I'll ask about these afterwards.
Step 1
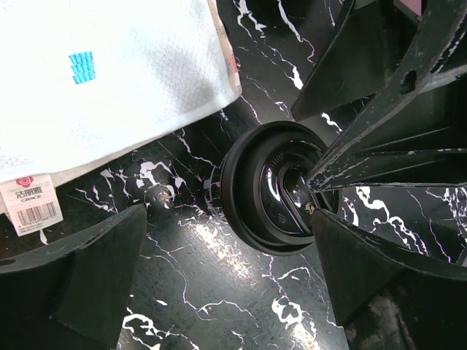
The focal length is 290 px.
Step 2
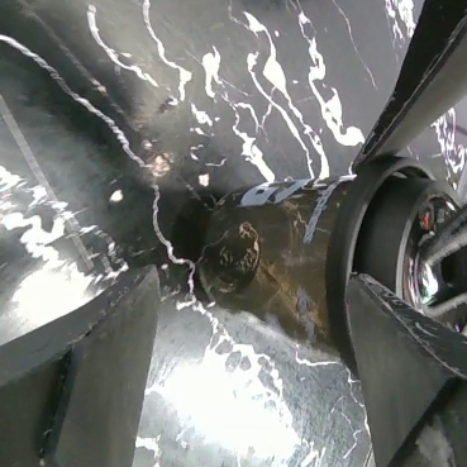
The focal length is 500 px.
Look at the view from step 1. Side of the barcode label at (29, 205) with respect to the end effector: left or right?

left

